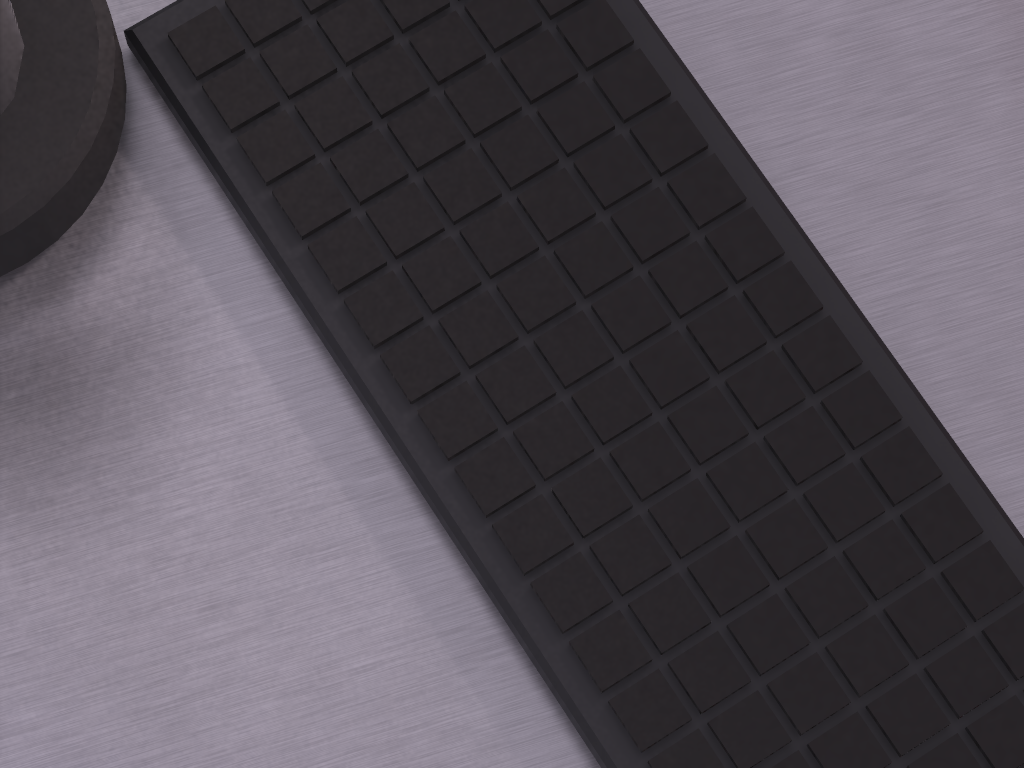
> What's the z-distance of the keyboard at pixel x=616, y=376 from the camera, in cm? Just the number.
76.5
> What's the z-distance of the surface at x=932, y=50 from the camera, in cm? Just the number.
81.4
> What's the z-distance of the surface at x=378, y=42 from the camera, in cm? Just the number.
79.4
> What's the z-distance of the surface at x=825, y=163 from the camera, in cm? Just the number.
80.3
> What's the z-distance of the surface at x=606, y=187 from the camera, in cm? Just the number.
78.2
> What's the z-distance of the surface at x=94, y=149 from the camera, in cm? Just the number.
77.2
> Report the depth value at the surface at x=737, y=238. Give it in cm. Just the number.
77.8
> depth of the surface at x=778, y=723
Give it in cm. Just the number.
73.8
